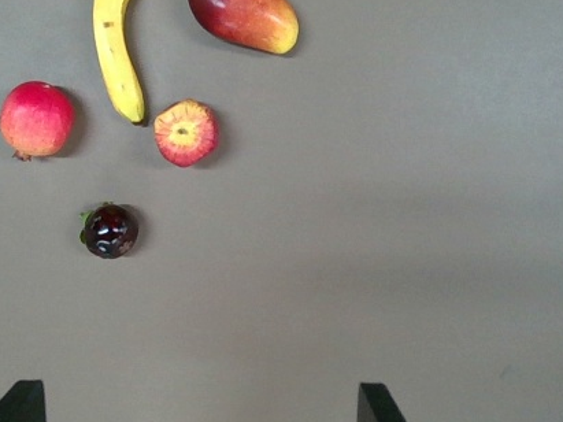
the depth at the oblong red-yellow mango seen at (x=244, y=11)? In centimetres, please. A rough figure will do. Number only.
53
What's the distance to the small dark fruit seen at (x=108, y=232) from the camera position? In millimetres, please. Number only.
564
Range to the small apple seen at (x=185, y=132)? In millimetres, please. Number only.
537
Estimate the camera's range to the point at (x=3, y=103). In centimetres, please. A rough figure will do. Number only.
53
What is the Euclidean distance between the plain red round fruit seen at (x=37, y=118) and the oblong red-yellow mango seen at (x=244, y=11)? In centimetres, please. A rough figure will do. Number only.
24
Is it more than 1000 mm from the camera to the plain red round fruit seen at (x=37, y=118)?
no
